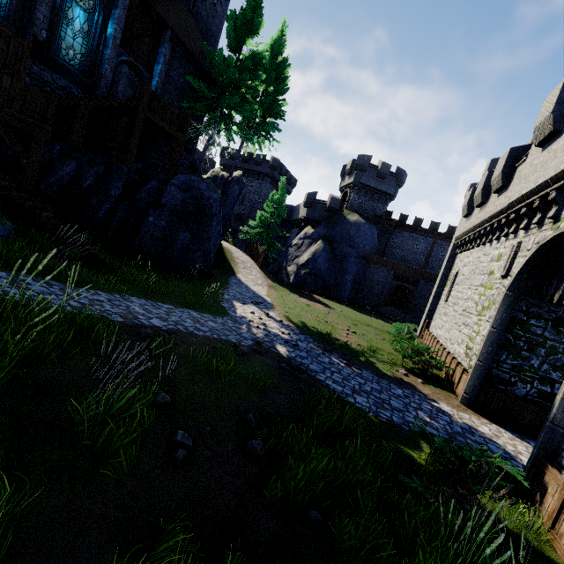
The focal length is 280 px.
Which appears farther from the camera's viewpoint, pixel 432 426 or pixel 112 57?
pixel 112 57

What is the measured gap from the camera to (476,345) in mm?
11875

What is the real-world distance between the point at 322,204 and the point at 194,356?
32108 millimetres

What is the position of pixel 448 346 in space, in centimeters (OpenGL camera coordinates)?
(921, -357, -1555)

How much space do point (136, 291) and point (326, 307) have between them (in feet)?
52.0

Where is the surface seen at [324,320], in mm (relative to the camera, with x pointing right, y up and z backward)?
(2749, -2466, -18141)

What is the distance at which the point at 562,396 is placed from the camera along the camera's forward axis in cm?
591

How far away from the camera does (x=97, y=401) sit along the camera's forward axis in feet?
12.6

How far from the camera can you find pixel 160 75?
56.0 ft

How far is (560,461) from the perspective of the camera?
5668mm

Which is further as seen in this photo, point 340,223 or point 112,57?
point 340,223

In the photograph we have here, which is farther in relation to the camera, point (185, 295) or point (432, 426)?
point (185, 295)

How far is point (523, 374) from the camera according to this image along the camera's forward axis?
1027 centimetres

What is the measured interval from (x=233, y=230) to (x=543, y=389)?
46.9 metres

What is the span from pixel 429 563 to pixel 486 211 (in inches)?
679

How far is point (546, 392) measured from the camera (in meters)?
10.0

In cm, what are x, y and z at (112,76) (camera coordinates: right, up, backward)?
(-897, 1088, -1491)

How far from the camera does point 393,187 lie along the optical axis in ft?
117

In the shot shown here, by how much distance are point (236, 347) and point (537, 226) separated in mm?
11523

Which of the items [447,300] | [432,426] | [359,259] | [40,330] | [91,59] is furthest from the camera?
[359,259]

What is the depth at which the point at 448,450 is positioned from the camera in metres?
5.54

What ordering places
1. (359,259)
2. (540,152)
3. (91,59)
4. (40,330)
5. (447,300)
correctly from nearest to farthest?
1. (40,330)
2. (540,152)
3. (91,59)
4. (447,300)
5. (359,259)

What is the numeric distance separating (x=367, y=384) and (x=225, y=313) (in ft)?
21.9
